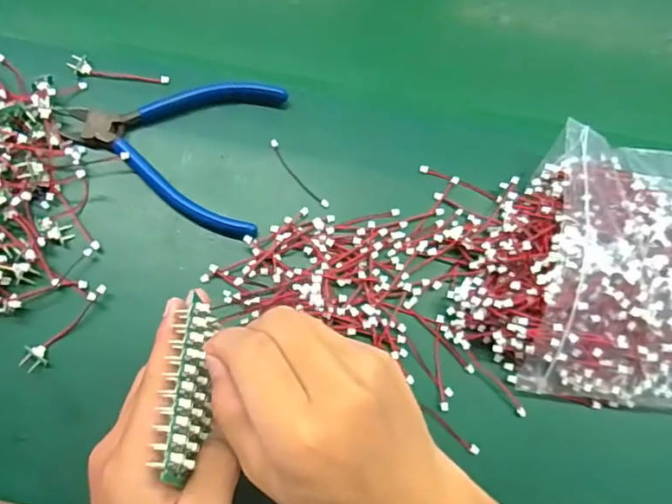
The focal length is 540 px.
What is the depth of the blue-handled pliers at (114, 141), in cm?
35.3
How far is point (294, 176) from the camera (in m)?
0.351
